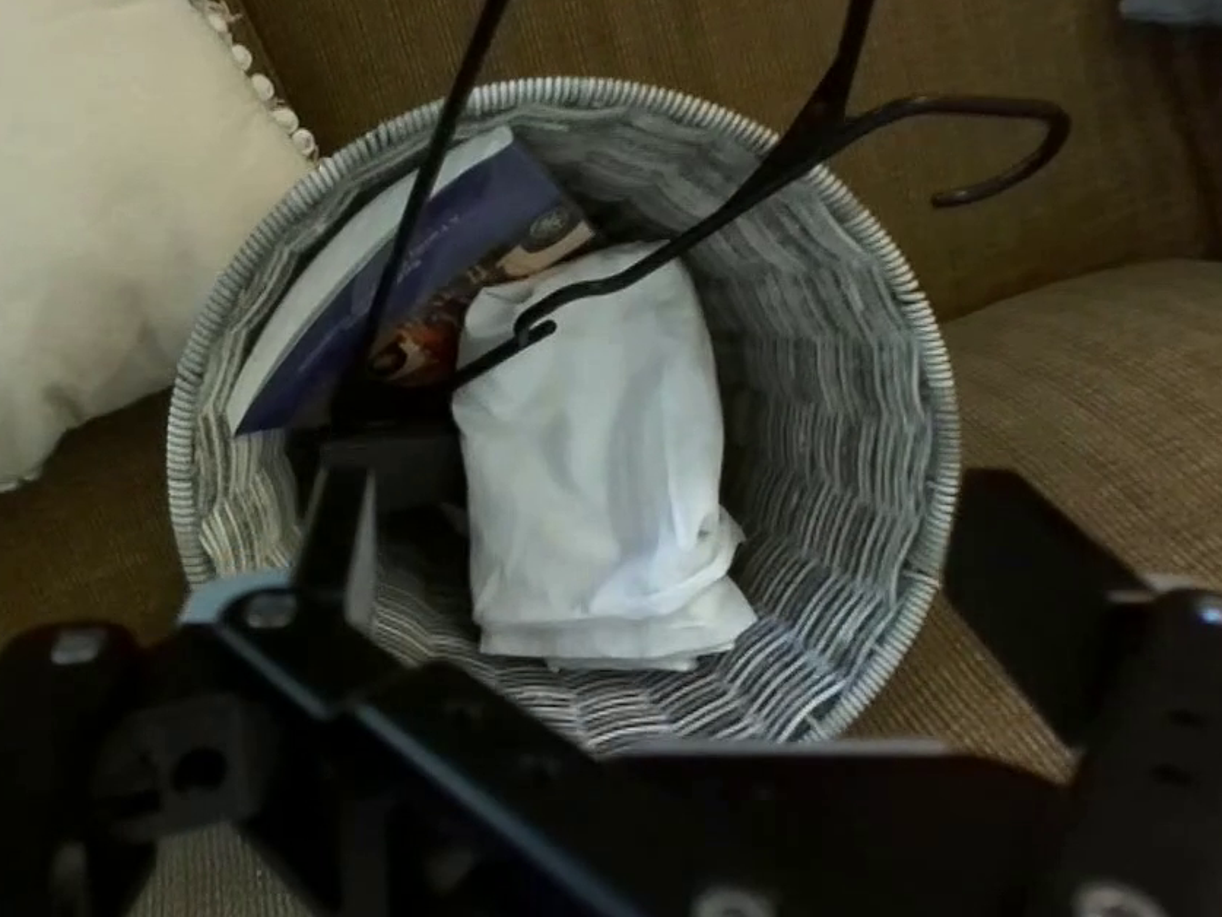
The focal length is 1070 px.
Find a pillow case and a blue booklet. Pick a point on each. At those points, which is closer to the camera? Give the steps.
Pillow case: at (600, 479), depth ≈ 47.6 cm
Blue booklet: at (463, 231), depth ≈ 41.2 cm
Comparison: 41.2 < 47.6
Closer: blue booklet
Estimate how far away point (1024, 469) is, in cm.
47.8
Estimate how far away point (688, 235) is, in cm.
39.2
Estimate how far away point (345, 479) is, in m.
0.151
